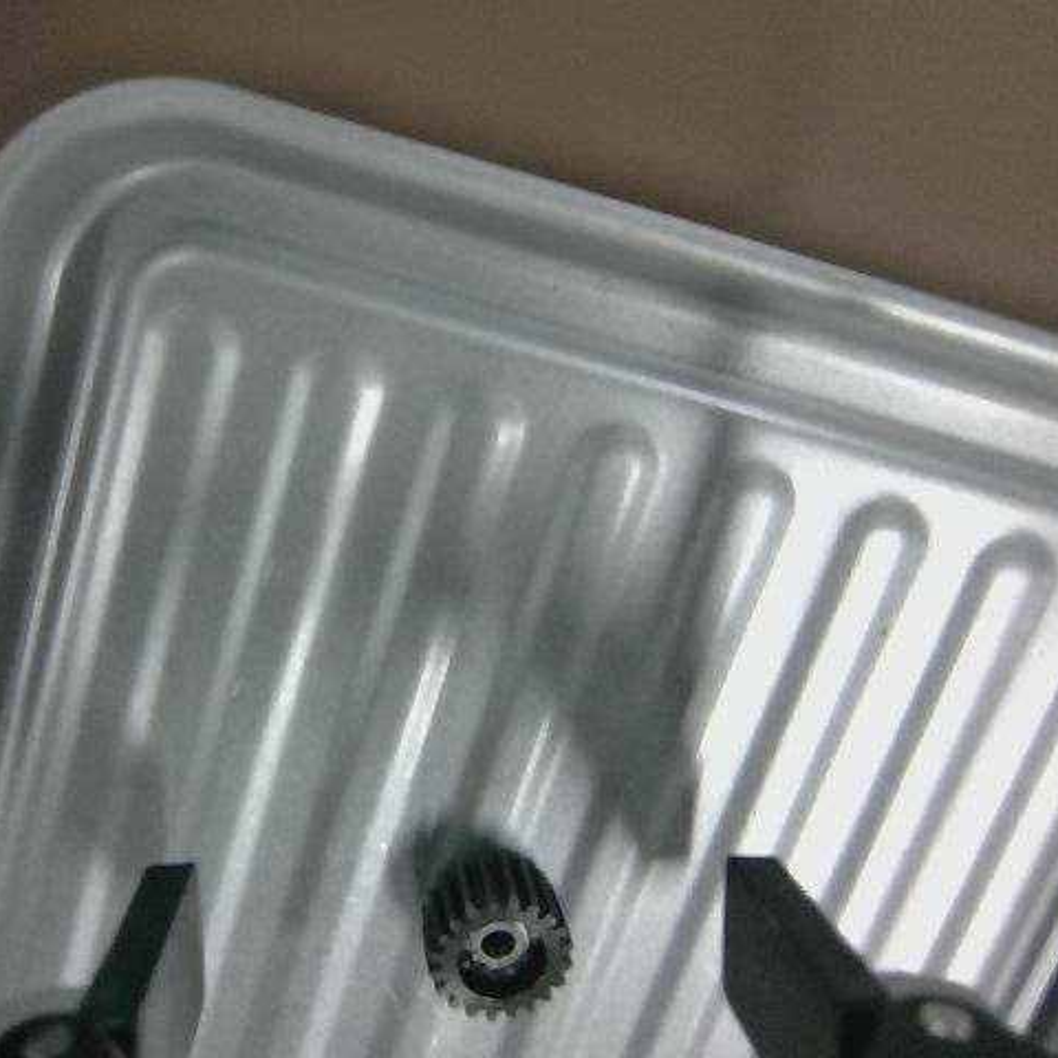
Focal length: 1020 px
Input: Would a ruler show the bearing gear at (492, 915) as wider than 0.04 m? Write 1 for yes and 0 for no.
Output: 0
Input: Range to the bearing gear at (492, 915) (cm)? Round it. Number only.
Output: 15
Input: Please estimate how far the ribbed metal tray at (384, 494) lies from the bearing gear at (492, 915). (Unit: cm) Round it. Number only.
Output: 6
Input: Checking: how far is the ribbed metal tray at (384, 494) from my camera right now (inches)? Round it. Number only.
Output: 6
